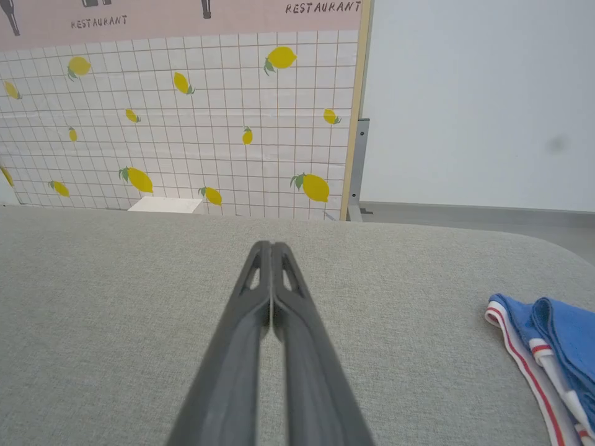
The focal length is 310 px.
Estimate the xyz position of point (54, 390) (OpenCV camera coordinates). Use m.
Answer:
(-0.187, 0.130, 0.213)

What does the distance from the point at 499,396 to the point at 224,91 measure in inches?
33.08

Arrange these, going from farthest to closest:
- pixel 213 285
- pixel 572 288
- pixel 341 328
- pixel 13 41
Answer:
pixel 13 41 > pixel 572 288 > pixel 213 285 > pixel 341 328

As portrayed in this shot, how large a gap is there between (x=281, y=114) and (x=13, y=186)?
3.535 ft

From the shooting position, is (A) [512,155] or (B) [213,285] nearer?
(B) [213,285]

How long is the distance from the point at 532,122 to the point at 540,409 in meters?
1.018

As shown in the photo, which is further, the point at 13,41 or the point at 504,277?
the point at 13,41

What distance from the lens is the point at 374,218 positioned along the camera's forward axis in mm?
1190

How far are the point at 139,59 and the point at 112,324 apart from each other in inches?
31.80

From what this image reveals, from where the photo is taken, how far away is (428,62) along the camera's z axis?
3.037 feet

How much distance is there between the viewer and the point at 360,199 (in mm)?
1165

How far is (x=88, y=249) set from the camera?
14.47 inches

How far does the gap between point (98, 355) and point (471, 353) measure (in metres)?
0.311

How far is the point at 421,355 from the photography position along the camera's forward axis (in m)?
0.263

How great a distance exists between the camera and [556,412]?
23.0 centimetres

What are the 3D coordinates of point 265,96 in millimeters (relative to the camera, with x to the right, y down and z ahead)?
(-85, -342, 827)

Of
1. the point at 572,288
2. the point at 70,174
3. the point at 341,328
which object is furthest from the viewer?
the point at 70,174

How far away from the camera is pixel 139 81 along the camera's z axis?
825 millimetres

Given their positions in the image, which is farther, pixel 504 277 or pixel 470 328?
pixel 504 277

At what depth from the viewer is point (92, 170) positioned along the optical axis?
98.3 centimetres

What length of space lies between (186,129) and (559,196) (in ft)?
4.029

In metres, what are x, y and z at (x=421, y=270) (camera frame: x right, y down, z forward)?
(0.139, 0.054, 0.365)

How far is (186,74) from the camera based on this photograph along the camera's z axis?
809mm
